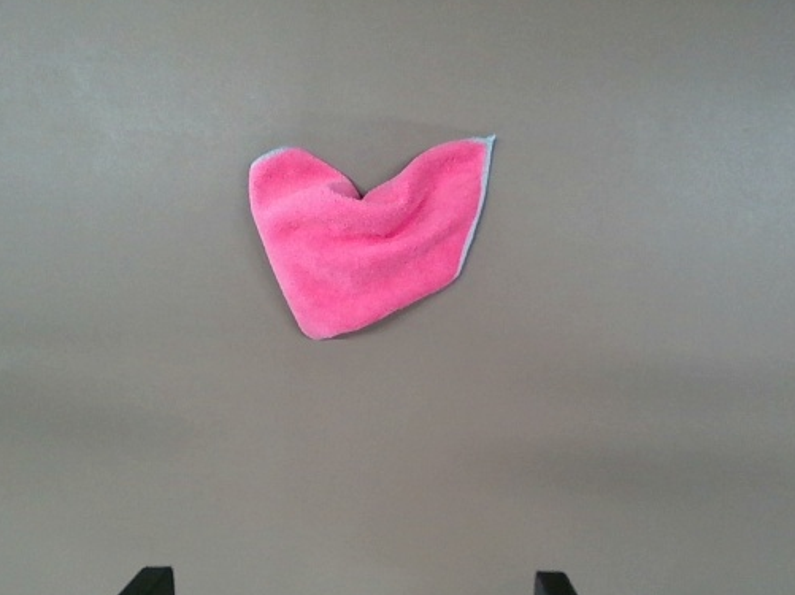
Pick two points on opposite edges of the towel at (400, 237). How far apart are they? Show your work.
Actual size ≈ 18.7 cm
Opposite edges: (263, 245), (474, 234)
Size in the image = sqrt((474 - 263)^2 + (245 - 234)^2) = 211 px
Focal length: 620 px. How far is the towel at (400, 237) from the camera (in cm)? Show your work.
Depth = focal length * actual size / size in the image = 620 * 18.7 / 211 = 54.9 cm
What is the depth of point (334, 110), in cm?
53.0
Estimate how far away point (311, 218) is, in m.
0.53
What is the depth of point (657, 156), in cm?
53.5
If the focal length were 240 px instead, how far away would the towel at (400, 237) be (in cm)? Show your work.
Depth = focal length * actual size / size in the image = 240 * 18.7 / 211 = 21.3 cm
